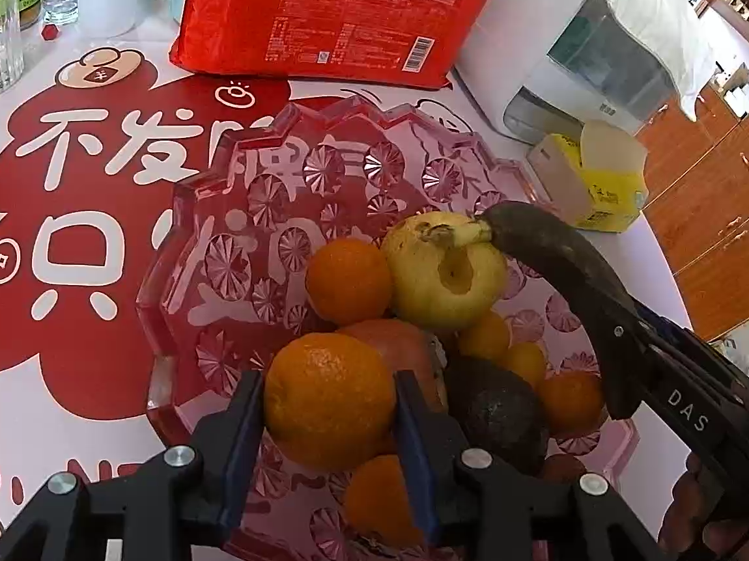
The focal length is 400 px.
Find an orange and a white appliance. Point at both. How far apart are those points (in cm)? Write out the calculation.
Orange: at (329, 396), depth ≈ 9.7 cm
White appliance: at (586, 32), depth ≈ 26.4 cm
Offset in the image plane ≈ 36.6 cm
Depth offset = 26.4 − 9.7 = 16.7 cm
Total distance = √(offset in the image plane² + depth offset²) = √(36.6² + 16.7²) = 40.2 cm
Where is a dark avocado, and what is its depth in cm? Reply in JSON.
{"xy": [492, 402], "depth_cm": 16.2}
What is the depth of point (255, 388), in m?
0.103
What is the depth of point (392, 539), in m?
0.119
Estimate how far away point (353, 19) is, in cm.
27.8
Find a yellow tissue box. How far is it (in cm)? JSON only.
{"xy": [593, 179], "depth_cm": 33.2}
